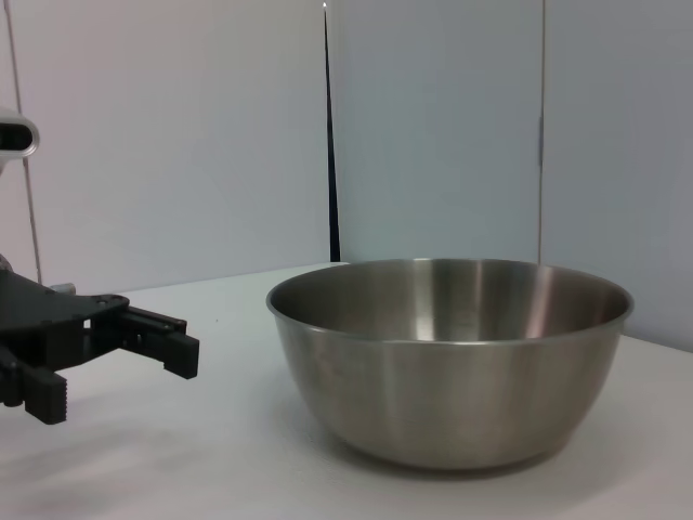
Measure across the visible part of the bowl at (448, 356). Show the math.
Real size: about 17.6 cm
Edges: (289, 365), (611, 365)
Apparent size = 611 - 289 = 322 px
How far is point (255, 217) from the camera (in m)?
0.922
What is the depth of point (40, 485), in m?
0.368
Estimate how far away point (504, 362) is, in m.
0.315
